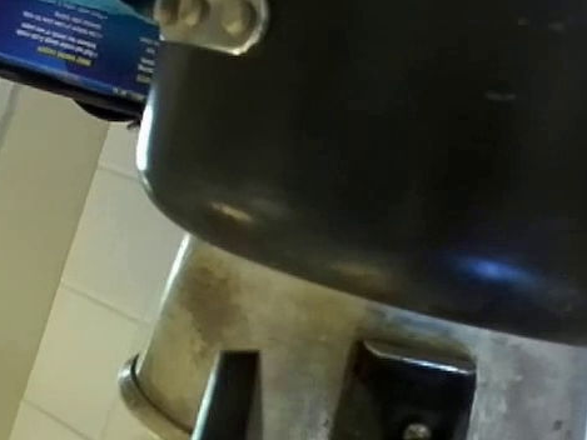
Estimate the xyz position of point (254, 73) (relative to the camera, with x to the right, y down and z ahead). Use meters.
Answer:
(-0.009, -0.034, 0.218)

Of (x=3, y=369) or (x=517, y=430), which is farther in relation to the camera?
(x=3, y=369)

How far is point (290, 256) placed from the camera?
8.50 inches

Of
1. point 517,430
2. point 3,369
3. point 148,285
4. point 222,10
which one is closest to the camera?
point 222,10

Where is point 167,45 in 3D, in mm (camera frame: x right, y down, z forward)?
(-33, -46, 248)

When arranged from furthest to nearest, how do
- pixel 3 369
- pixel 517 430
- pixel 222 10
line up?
pixel 3 369, pixel 517 430, pixel 222 10

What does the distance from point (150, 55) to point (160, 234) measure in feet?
0.978

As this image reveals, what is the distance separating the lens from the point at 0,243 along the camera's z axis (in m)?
0.932

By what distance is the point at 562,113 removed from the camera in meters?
0.201

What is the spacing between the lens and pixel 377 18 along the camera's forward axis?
20.5 centimetres

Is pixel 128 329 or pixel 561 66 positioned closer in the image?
pixel 561 66

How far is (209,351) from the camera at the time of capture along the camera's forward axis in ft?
0.814

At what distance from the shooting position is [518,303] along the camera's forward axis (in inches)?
8.13

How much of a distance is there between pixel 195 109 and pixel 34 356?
71.6 centimetres

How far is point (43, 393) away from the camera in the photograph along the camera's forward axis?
2.805 feet

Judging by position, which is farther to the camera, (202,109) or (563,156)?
(202,109)

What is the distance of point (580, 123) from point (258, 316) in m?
0.095

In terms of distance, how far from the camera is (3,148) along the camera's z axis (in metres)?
0.941

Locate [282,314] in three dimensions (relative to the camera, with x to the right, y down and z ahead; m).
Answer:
(-0.003, 0.025, 0.238)

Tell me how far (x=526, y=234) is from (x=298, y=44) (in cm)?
6.7

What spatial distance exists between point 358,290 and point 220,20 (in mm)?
72

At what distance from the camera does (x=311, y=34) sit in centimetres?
21.1
